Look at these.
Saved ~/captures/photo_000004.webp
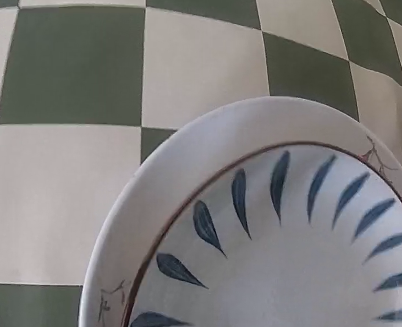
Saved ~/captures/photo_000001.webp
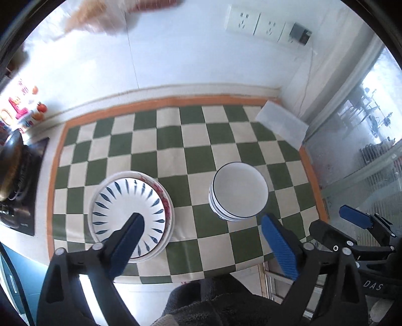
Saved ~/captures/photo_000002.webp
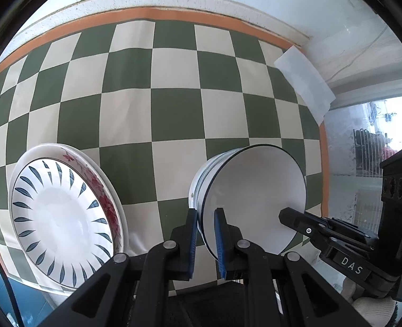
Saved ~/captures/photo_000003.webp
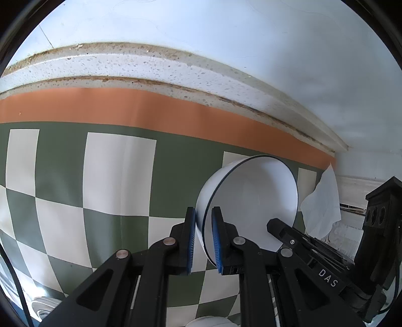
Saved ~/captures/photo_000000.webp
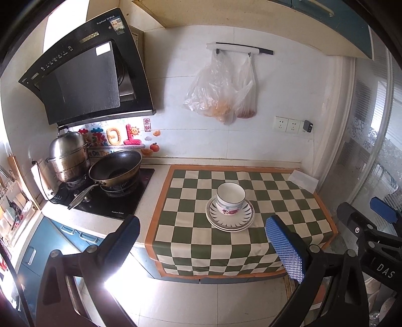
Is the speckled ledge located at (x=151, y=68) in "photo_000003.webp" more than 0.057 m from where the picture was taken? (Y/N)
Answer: Y
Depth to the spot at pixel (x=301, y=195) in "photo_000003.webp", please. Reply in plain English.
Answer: I'd say 0.231 m.
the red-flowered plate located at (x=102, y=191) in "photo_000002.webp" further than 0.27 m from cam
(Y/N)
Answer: N
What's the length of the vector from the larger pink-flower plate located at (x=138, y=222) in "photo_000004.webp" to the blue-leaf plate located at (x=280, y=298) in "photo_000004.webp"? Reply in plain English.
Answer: It's about 0.087 m.
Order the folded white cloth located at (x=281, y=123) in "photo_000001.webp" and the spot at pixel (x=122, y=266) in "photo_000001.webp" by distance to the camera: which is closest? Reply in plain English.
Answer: It's the spot at pixel (x=122, y=266) in "photo_000001.webp".
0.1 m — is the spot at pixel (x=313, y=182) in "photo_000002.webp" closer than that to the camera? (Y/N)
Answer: N
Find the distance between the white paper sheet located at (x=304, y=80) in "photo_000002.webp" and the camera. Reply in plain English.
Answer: Roughly 0.297 m from the viewpoint.
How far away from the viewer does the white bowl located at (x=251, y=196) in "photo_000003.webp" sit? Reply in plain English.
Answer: Close to 0.166 m.
